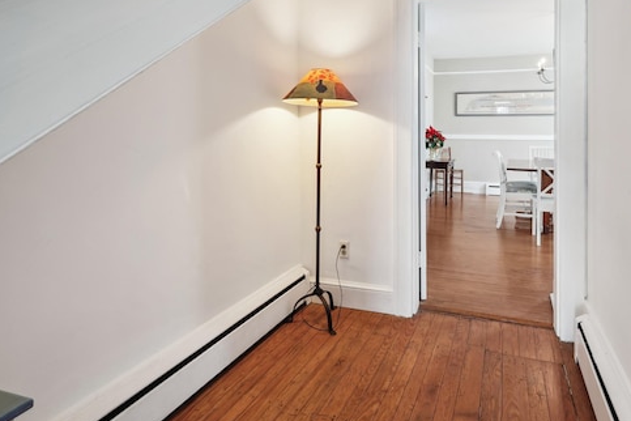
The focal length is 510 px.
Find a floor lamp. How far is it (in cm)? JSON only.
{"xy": [320, 98], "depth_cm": 265.5}
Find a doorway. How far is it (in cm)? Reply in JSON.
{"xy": [566, 118], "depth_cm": 266.2}
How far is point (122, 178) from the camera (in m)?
1.910
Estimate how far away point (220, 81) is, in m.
2.395
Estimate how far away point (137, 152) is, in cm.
196.6
